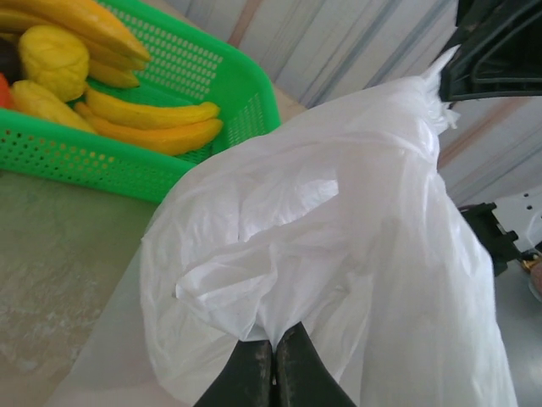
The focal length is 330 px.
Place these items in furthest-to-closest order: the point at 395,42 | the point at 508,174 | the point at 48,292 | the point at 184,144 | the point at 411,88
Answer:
1. the point at 508,174
2. the point at 395,42
3. the point at 184,144
4. the point at 48,292
5. the point at 411,88

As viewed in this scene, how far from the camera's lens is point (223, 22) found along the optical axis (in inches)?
27.85

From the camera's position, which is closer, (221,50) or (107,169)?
(107,169)

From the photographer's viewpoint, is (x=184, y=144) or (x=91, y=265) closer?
(x=91, y=265)

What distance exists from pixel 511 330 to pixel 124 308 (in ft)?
2.15

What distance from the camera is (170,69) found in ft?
1.50

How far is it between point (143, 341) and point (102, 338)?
1.25 inches

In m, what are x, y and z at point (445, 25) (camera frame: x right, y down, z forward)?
(0.326, -0.320, 0.596)

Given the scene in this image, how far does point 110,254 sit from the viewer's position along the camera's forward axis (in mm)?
301

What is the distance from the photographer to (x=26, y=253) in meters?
0.27

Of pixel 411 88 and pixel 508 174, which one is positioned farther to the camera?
pixel 508 174

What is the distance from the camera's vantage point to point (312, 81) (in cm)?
72.5

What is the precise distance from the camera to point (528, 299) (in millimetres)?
691

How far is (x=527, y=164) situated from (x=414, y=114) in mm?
749

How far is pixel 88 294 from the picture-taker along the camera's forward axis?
0.893 feet

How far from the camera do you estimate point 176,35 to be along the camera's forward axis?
16.90 inches

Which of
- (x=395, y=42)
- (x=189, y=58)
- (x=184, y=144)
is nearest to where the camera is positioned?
(x=184, y=144)

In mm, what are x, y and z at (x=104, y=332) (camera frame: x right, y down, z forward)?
(-130, 105, 261)

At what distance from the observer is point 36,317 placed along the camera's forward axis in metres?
0.24

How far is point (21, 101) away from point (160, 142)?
12.9 centimetres

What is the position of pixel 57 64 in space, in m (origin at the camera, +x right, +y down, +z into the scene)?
(-0.210, -0.136, 0.326)

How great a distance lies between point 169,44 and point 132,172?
8.98 inches

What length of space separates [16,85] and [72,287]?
0.655 ft
